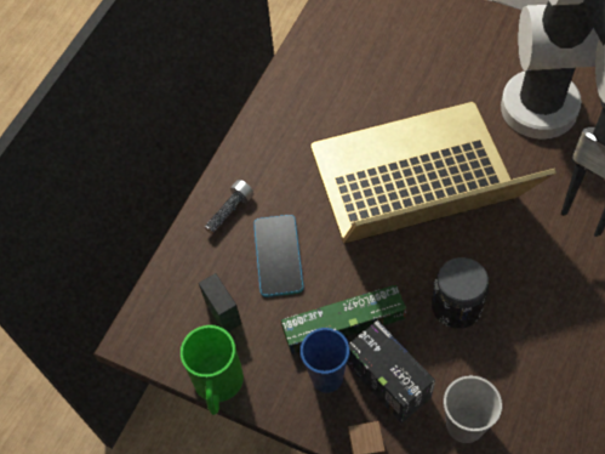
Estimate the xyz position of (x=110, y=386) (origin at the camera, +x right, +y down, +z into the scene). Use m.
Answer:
(-0.424, 0.353, 1.937)

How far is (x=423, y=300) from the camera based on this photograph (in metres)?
1.40

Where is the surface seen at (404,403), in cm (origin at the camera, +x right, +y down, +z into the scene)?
(14.3, 24.8, 123.6)

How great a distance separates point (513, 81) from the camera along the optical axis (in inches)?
61.49

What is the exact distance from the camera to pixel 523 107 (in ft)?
5.03

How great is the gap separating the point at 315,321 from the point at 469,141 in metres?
0.44

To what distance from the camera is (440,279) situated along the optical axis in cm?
130.5

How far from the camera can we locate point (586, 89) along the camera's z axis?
5.211 ft

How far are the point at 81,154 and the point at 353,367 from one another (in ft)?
1.91

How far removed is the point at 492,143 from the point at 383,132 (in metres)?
0.19

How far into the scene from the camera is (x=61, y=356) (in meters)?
1.67

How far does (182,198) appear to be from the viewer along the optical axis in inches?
76.64

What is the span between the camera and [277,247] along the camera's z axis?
57.16 inches

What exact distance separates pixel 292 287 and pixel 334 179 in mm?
214

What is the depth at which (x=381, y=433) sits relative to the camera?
4.101 ft

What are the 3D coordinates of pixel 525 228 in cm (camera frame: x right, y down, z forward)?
(36.7, 0.3, 145.3)
